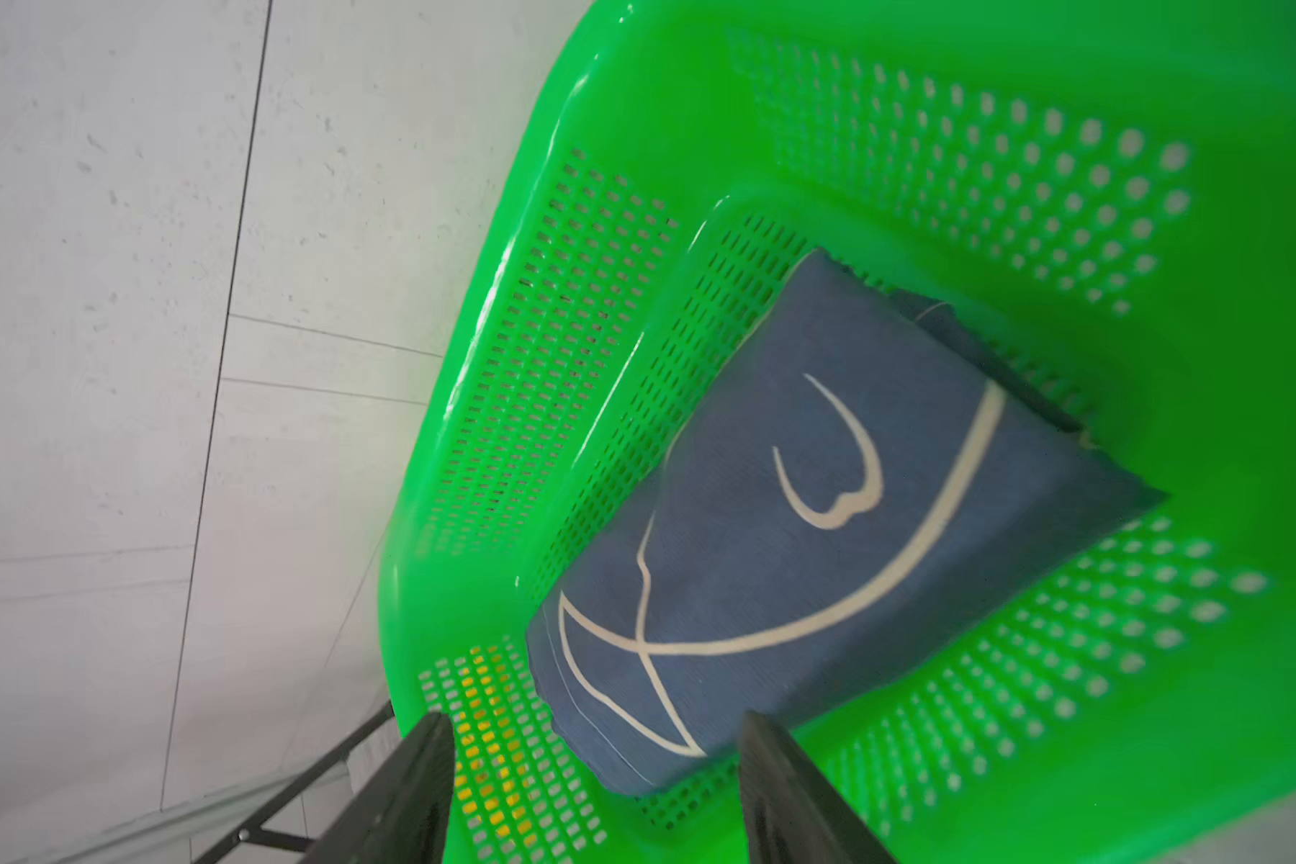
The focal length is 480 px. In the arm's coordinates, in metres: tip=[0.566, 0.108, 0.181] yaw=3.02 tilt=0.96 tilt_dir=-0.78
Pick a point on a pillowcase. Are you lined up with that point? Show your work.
Pillowcase: at (821, 540)
Where the gripper would land, going straight down: (835, 624)
Offset right in the image ~ -0.002 m
Offset up in the image ~ 0.027 m
Image right, in the arm's axes = (cos(yaw), sin(yaw)) = (cos(3.02), sin(3.02)) = (-0.993, 0.121)
Image up, in the arm's axes = (-sin(yaw), cos(yaw)) = (-0.121, -0.993)
Move = offset right * image right + offset up * image up = -0.002 * (-0.993, 0.121) + 0.027 * (-0.121, -0.993) = (-0.001, -0.027) m
Target = tip + move = (0.566, 0.108) + (-0.001, -0.027) = (0.565, 0.081) m
Distance to move = sqrt((-0.001)**2 + (-0.027)**2) = 0.027 m
Lined up (within 0.02 m)? 0.027 >= 0.02, so no
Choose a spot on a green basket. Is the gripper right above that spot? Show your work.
Green basket: at (897, 113)
Where the gripper would land, going straight down: (835, 624)
Offset right in the image ~ 0.027 m
Offset up in the image ~ 0.146 m
Image right, in the arm's axes = (cos(yaw), sin(yaw)) = (cos(3.02), sin(3.02)) = (-0.993, 0.121)
Image up, in the arm's axes = (-sin(yaw), cos(yaw)) = (-0.121, -0.993)
Move = offset right * image right + offset up * image up = 0.027 * (-0.993, 0.121) + 0.146 * (-0.121, -0.993) = (-0.044, -0.142) m
Target = tip + move = (0.566, 0.108) + (-0.044, -0.142) = (0.522, -0.034) m
Distance to move = sqrt((-0.044)**2 + (-0.142)**2) = 0.149 m
Lined up (within 0.02 m)? 0.149 >= 0.02, so no
